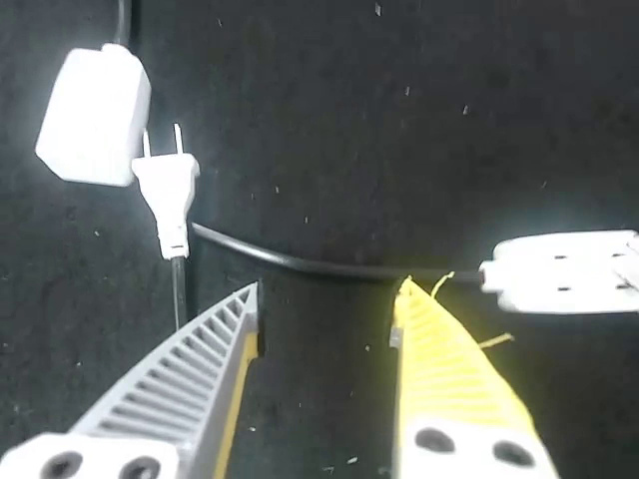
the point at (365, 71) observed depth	210mm
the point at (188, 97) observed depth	202mm
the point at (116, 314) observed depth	177mm
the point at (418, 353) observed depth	100mm
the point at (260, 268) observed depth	184mm
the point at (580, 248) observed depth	171mm
